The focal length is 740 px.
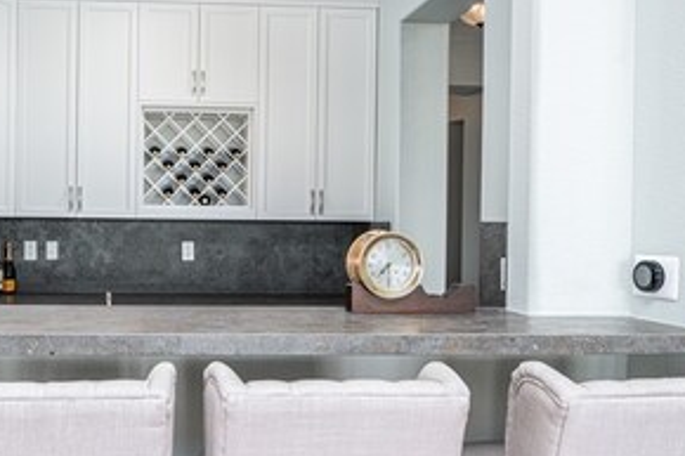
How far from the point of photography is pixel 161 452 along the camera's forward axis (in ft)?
3.78

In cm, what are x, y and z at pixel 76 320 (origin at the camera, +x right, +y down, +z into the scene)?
(-59, 20, 155)

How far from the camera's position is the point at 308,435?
1.20 metres

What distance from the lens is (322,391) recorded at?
1.20 metres

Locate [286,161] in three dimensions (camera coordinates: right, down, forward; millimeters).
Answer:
(-295, -328, 3718)

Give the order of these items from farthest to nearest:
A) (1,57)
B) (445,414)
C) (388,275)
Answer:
(1,57) → (388,275) → (445,414)

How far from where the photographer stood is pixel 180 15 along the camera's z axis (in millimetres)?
3573

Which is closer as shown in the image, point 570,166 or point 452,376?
point 452,376

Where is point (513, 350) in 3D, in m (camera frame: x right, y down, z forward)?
(0.33, 0.25, 1.57)

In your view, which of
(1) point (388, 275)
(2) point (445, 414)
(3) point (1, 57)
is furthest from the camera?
(3) point (1, 57)

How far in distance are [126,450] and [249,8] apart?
2.91 m

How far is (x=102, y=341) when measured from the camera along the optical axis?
133 centimetres

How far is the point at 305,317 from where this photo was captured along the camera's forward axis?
67.7 inches

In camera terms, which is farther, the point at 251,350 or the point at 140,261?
the point at 140,261

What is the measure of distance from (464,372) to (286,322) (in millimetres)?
587

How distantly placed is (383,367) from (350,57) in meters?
2.23

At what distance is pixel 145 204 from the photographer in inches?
140

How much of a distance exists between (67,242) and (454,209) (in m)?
3.11

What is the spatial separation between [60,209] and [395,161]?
163 cm

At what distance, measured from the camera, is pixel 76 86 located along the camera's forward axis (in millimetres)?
3443

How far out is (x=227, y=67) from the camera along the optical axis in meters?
3.63

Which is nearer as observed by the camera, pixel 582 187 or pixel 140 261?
pixel 582 187

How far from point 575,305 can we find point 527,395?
64 cm
